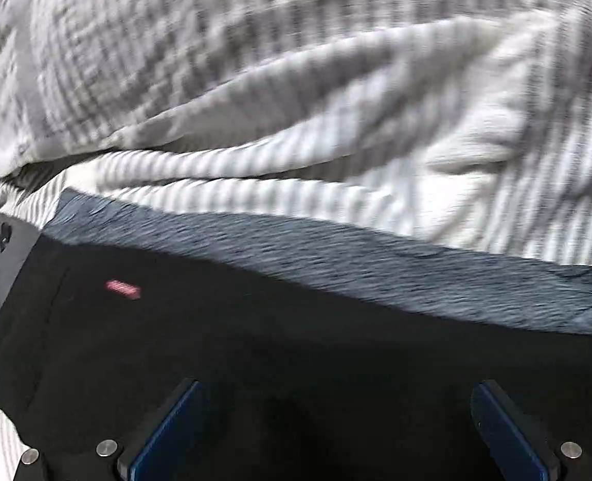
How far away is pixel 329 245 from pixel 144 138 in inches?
8.35

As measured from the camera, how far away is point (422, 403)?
132 millimetres

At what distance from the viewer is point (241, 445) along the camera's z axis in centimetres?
12.9

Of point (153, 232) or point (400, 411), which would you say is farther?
point (153, 232)

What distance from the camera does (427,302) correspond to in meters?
0.176

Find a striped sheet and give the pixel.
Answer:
[385, 91]

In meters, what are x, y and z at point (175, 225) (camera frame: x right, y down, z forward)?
(-0.103, -0.015, 0.258)

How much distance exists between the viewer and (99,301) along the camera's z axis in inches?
8.67

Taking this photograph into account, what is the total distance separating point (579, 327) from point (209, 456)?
236 mm

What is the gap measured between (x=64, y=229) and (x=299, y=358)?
31.7 cm

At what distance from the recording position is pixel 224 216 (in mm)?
249

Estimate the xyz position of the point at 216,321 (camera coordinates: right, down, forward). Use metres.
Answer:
(-0.051, 0.049, 0.190)

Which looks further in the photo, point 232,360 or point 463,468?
point 232,360

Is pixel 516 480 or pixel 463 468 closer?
pixel 516 480

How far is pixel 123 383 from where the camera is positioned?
163 millimetres

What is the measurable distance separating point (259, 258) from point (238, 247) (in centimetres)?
2.1

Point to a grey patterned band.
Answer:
[360, 267]

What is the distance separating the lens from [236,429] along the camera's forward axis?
5.34 inches

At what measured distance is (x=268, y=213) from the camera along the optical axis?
0.810 ft
